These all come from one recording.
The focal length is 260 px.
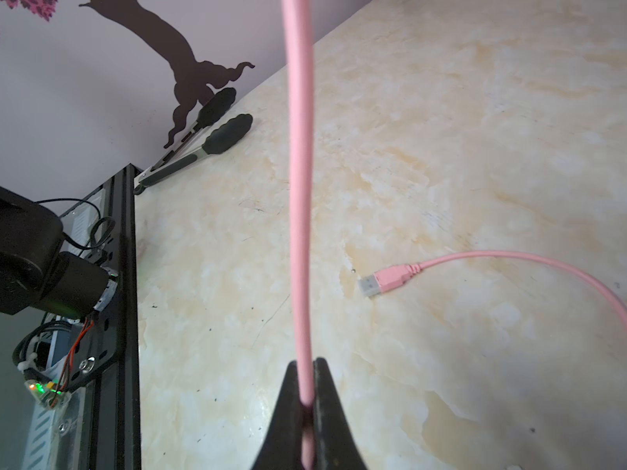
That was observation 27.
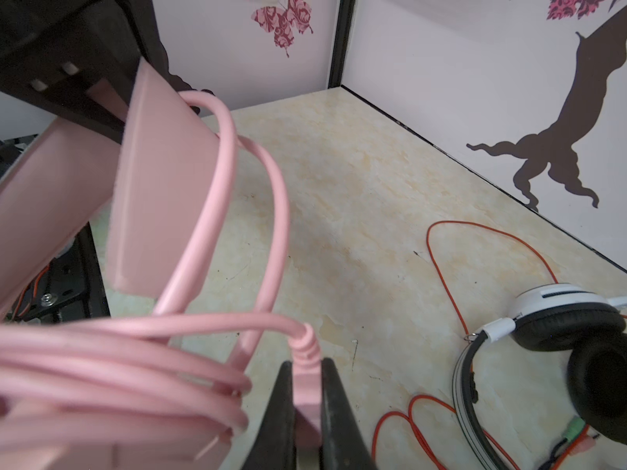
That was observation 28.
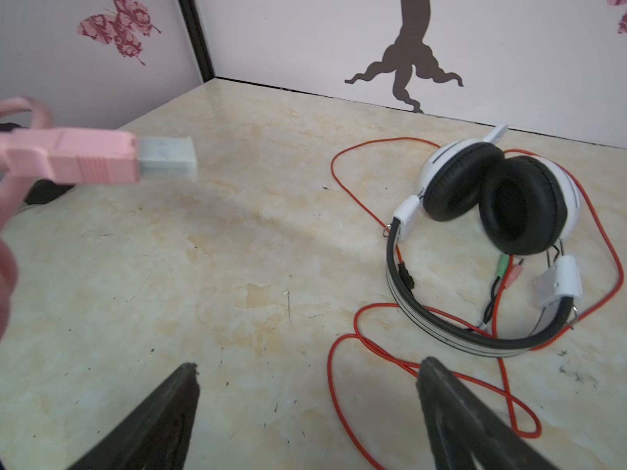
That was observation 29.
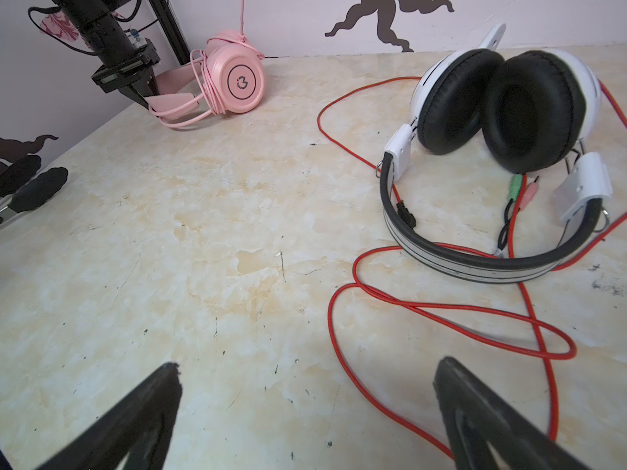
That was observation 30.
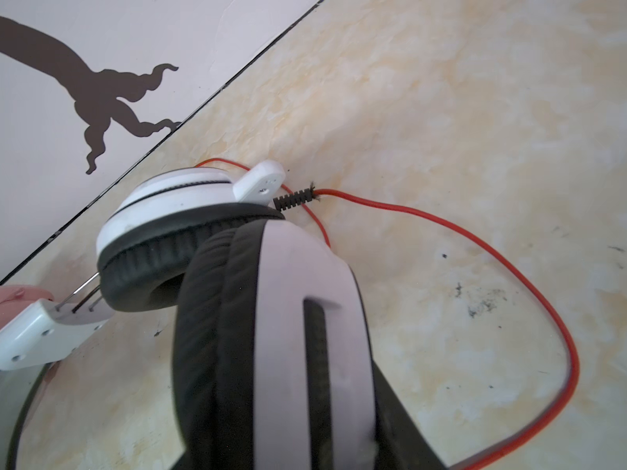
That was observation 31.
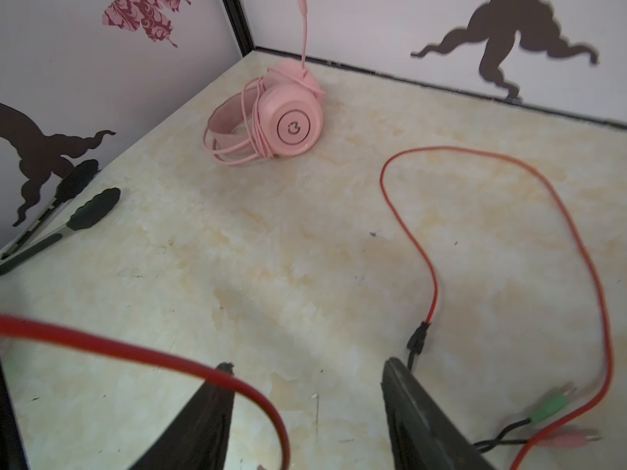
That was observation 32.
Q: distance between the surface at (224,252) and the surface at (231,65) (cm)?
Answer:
The Euclidean distance from the surface at (224,252) to the surface at (231,65) measures 58.6 centimetres.
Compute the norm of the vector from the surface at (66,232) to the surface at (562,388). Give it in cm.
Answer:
The distance of the surface at (66,232) from the surface at (562,388) is about 66.5 centimetres.
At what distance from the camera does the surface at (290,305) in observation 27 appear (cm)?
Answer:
Measured from the camera, the surface at (290,305) in observation 27 is 24.5 centimetres away.
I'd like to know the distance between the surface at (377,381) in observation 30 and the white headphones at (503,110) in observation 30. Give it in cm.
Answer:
The surface at (377,381) in observation 30 and the white headphones at (503,110) in observation 30 are 27.5 centimetres apart.
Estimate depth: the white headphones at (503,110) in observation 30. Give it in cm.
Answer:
The depth of the white headphones at (503,110) in observation 30 is 27.0 centimetres.
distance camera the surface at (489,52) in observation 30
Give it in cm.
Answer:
Relative to the camera, the surface at (489,52) in observation 30 sits at a depth of 24.8 centimetres.
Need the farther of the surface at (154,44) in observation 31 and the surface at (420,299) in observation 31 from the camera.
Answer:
Of the surface at (154,44) in observation 31 and the surface at (420,299) in observation 31, the more remote from the camera is the surface at (154,44) in observation 31.
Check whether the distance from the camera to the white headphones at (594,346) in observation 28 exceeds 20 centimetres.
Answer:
yes
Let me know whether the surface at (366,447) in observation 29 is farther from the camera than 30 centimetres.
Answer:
no
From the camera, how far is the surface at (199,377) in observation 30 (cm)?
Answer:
The picture puts the surface at (199,377) in observation 30 at a depth of 22.2 centimetres.
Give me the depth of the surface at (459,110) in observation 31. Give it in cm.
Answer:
Relative to the camera, the surface at (459,110) in observation 31 sits at a depth of 23.1 centimetres.
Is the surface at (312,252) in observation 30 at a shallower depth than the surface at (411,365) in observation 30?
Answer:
no
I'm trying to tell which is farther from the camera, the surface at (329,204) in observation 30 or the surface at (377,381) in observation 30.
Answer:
Of the surface at (329,204) in observation 30 and the surface at (377,381) in observation 30, the one with the larger depth is the surface at (329,204) in observation 30.
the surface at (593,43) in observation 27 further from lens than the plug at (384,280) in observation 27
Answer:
yes
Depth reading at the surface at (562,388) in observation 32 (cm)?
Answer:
From the lens, the surface at (562,388) in observation 32 is about 23.3 centimetres away.
